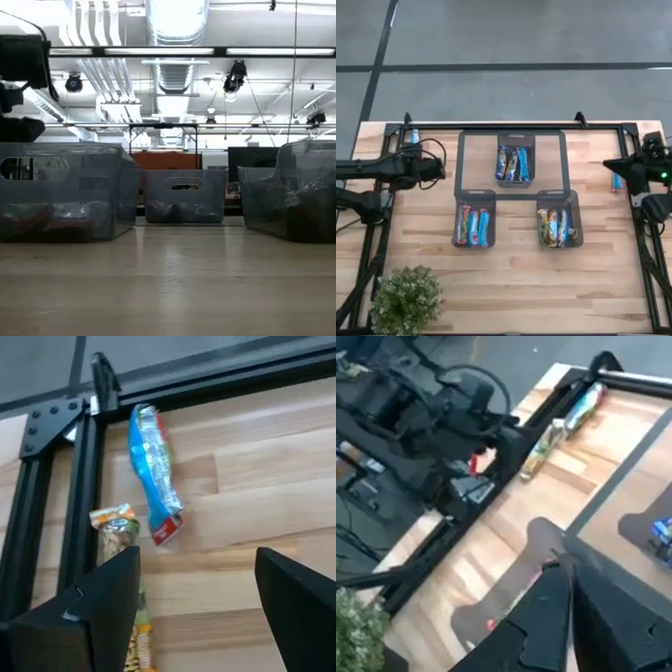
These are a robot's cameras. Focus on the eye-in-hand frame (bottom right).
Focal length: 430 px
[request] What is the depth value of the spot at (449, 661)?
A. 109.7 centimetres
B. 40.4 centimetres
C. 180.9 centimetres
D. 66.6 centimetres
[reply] D
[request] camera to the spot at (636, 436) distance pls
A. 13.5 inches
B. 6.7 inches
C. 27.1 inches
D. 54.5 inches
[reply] C
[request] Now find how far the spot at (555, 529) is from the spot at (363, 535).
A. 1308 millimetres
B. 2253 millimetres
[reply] B
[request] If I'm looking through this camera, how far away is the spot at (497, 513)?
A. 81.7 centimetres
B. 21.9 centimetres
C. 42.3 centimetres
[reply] A
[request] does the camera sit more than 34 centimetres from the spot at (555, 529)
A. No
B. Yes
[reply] B
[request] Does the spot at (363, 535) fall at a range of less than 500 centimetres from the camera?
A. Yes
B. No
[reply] A
